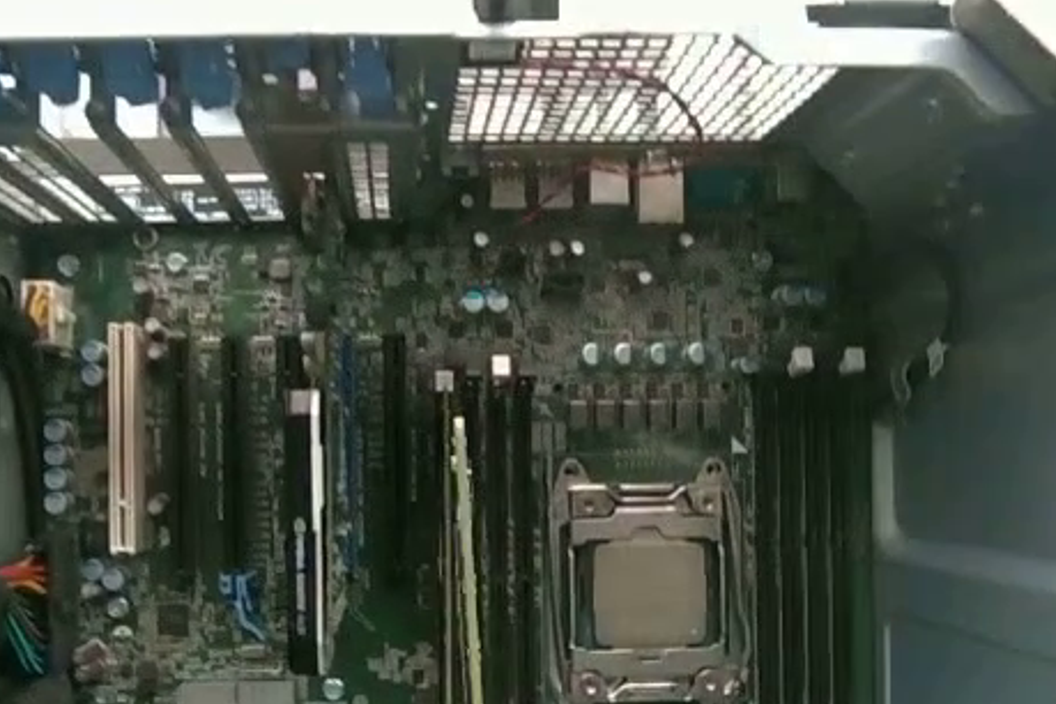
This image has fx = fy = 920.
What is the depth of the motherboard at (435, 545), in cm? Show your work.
Actual span ≈ 30.5 cm
Opposite edges: (80, 563), (865, 525)
Apparent span = √((865 - 80)² + (563 - 525)²) = 786 px
Depth = focal length · actual span / apparent span = 920 · 30.5 / 786 = 35.7 cm
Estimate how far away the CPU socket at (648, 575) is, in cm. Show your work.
Actual span ≈ 8.4 cm
Opposite edges: (646, 484), (652, 702)
Apparent span = √((652 - 646)² + (702 - 484)²) = 218 px
Depth = focal length · actual span / apparent span = 920 · 8.4 / 218 = 35.4 cm
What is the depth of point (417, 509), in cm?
35.3
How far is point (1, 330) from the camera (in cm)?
30.0
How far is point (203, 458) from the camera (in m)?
0.351
